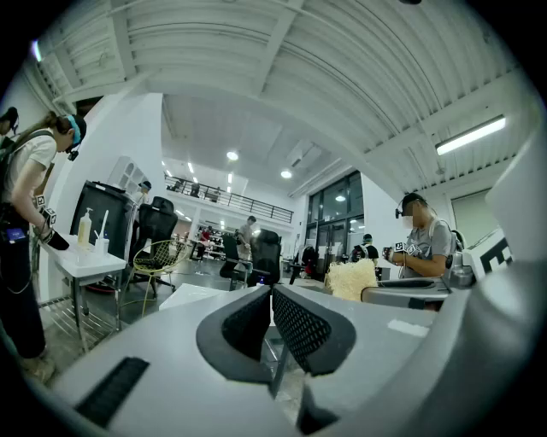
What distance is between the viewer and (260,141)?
536.5 centimetres

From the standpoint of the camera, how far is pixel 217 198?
6355 millimetres

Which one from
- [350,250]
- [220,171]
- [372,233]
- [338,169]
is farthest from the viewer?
[220,171]

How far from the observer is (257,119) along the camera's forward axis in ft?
14.400

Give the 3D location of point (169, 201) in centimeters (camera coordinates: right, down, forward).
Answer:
(-120.1, -23.1, 127.0)

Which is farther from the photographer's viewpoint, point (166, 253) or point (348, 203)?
point (348, 203)

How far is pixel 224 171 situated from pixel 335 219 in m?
6.073

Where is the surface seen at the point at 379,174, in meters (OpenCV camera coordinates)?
(1.827, -0.790, 1.766)

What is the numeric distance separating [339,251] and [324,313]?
16.068ft

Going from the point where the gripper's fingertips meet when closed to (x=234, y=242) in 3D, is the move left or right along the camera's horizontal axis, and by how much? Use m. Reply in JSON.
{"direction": "left", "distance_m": 0.653}

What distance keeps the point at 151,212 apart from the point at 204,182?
6.062 meters

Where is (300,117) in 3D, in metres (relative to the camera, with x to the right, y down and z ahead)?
(0.329, -1.231, 1.277)

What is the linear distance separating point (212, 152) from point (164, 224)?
6.278 meters

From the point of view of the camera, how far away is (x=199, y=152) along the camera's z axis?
19.239 feet

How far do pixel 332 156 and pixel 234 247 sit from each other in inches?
206.35

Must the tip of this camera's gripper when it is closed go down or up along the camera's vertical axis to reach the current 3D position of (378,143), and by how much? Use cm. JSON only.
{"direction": "up", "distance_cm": 123.9}

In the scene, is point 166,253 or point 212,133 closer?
point 166,253

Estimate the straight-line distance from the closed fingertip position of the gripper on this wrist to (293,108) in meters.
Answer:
1.809

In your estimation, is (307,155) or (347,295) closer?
(347,295)

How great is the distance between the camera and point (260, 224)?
6.665 metres

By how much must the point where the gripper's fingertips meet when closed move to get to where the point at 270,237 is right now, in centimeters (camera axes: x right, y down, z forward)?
(-3.8, 18.3, 166.6)

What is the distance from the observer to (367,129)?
4.403 feet

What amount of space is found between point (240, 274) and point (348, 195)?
15.732 ft

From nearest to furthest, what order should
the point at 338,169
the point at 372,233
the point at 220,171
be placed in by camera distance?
the point at 372,233 < the point at 338,169 < the point at 220,171

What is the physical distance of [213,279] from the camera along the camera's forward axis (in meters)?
2.532

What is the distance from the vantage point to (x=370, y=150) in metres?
1.626

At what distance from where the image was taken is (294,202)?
7730 millimetres
